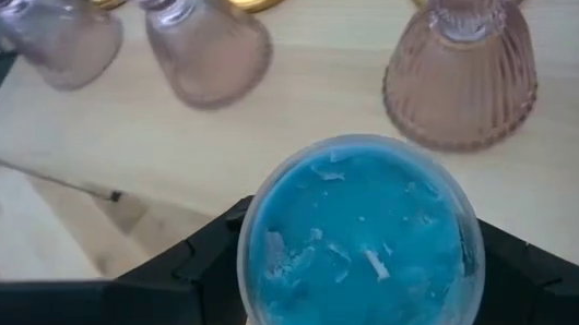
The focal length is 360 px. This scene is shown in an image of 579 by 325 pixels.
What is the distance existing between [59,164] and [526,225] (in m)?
0.268

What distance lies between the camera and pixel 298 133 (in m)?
0.189

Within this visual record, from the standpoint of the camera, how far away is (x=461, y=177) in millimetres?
154

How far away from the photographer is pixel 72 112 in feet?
0.833

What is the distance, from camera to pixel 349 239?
79 mm

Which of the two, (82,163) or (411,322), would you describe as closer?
(411,322)

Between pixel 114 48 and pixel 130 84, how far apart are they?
0.038m

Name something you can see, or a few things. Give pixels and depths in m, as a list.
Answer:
- blue round light [359,240]: 0.079 m

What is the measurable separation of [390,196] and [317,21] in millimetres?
159

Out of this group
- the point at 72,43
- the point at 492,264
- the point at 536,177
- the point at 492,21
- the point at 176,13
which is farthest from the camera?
the point at 72,43

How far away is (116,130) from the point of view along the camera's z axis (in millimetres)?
234

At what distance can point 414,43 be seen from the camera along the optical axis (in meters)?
0.144

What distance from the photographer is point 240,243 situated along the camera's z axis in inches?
3.08

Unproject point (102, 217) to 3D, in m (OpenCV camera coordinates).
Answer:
(-0.208, 0.061, 0.410)

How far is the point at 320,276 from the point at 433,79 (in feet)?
0.339

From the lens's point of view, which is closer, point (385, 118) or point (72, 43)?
point (385, 118)

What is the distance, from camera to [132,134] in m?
0.228

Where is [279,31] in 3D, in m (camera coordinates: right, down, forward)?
(-0.006, -0.081, 0.216)
